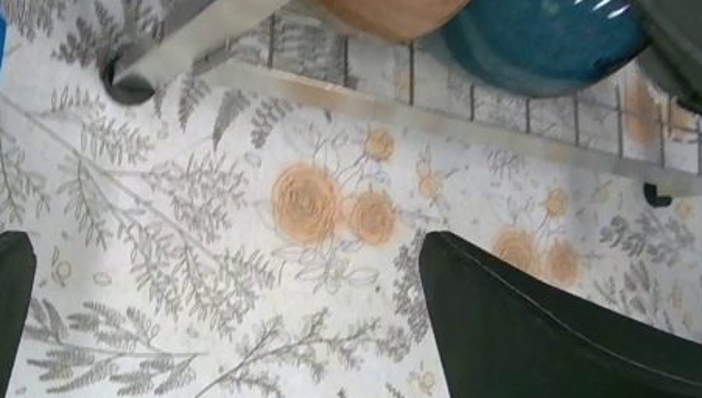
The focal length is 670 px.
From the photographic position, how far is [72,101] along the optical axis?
263mm

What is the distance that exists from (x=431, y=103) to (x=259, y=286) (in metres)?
0.149

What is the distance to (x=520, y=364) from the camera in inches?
4.15

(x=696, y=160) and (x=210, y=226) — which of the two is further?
(x=696, y=160)

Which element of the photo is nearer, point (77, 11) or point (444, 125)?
point (77, 11)

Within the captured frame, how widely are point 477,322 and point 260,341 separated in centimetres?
20.1

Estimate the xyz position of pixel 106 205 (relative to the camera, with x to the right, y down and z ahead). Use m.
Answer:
(-0.103, 0.003, 0.269)

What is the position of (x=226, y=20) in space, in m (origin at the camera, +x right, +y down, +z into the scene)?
(-0.038, -0.054, 0.197)

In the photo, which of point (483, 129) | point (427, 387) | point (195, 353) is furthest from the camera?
point (483, 129)

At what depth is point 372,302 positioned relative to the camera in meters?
0.349

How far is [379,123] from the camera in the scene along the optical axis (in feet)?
1.183

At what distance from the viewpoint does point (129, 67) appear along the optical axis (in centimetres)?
25.1

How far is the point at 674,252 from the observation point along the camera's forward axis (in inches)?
20.04

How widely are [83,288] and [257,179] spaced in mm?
95

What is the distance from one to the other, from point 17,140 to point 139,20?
0.252ft

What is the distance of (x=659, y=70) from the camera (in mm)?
284

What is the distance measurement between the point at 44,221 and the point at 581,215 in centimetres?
33.2

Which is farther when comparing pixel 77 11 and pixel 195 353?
pixel 195 353

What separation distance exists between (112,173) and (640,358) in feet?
0.762

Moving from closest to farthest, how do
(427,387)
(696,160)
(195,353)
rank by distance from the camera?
1. (195,353)
2. (427,387)
3. (696,160)

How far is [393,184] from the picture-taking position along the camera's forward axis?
36.3 centimetres

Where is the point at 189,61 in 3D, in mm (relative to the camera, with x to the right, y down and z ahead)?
(-58, -49, 232)

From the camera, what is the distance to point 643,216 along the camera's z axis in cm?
49.2
